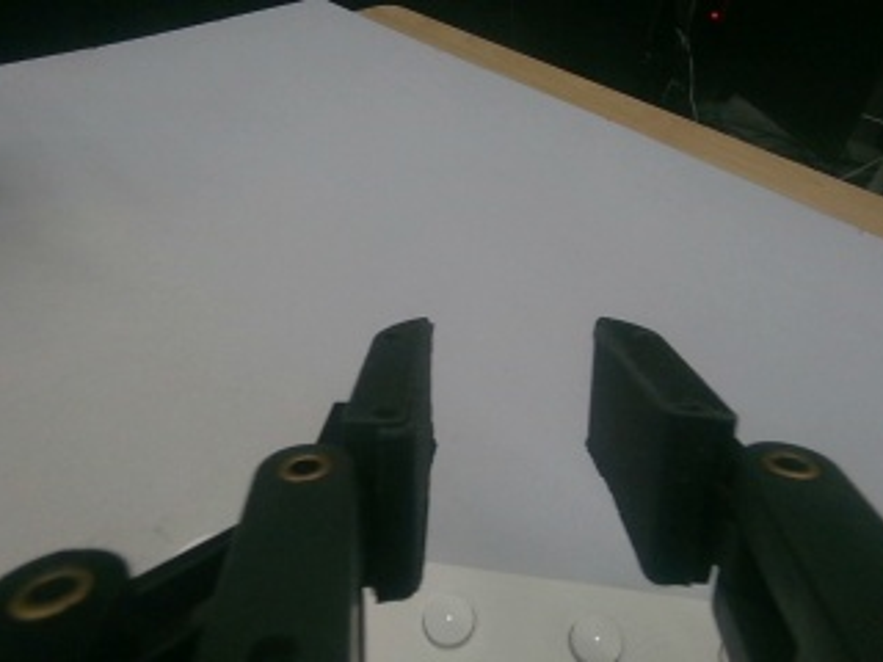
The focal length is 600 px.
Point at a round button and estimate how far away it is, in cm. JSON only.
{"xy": [448, 616], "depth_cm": 17.2}
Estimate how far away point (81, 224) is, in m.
0.347
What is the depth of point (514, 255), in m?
0.345
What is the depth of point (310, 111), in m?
0.469
